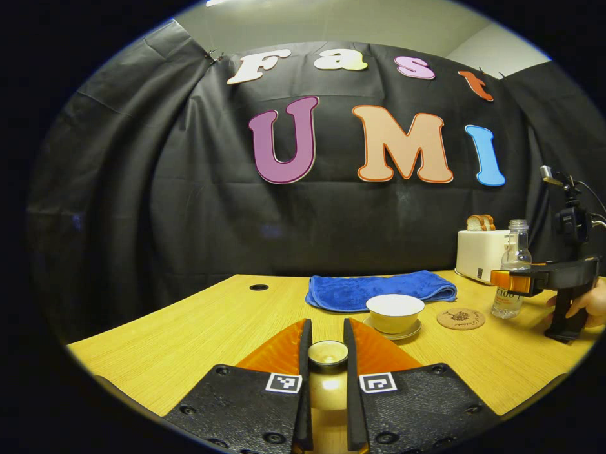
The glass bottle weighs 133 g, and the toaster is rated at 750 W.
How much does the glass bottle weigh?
133 g
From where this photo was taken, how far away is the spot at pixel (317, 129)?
612 millimetres
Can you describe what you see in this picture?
My gripper is over a wooden table holding a cup, a blue cloth, a coaster, a bottle and a toaster, with colourful letters on a black curtain behind and another gripper device held at the right.
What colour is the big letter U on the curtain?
The letter U is purple.
